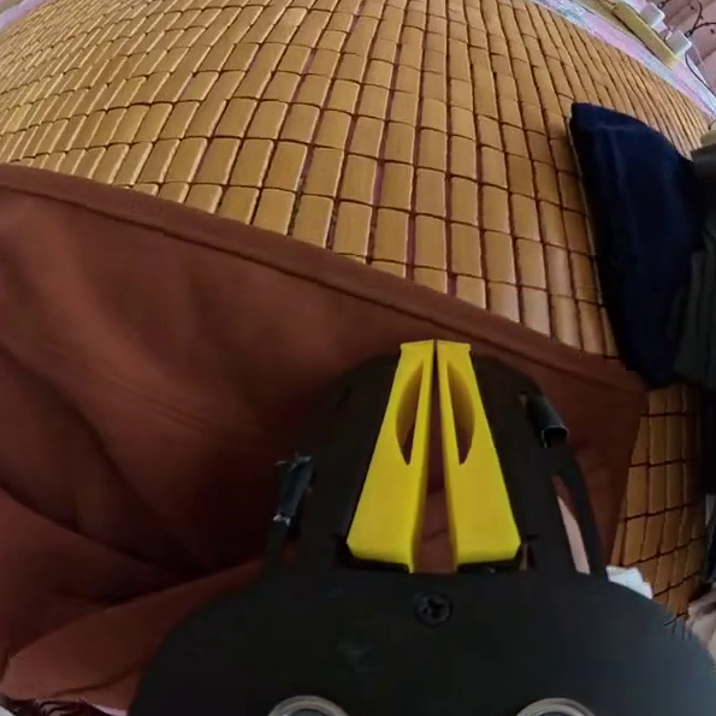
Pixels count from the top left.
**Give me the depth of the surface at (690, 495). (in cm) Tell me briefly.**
18.7cm.

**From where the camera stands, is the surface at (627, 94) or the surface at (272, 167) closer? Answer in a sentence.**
It looks like the surface at (272, 167) is nearer.

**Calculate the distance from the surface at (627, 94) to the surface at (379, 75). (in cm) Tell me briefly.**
approx 37.9cm

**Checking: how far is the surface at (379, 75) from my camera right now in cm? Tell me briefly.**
23.1cm or so.

